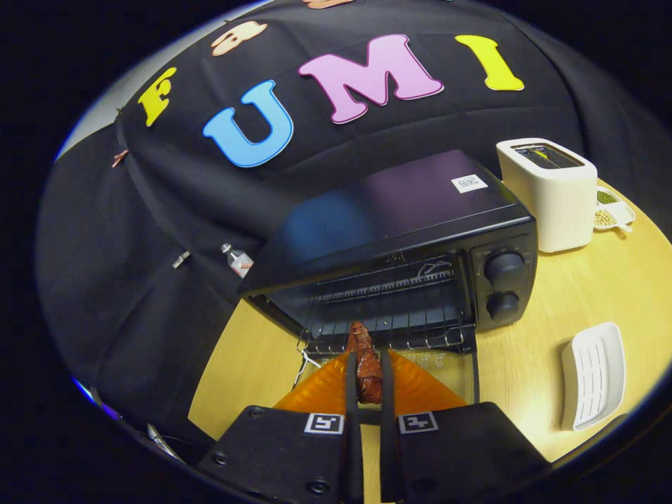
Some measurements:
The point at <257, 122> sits 59.3cm from the camera.
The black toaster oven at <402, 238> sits 17.8cm from the camera.
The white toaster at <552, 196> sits 18.9cm from the camera.
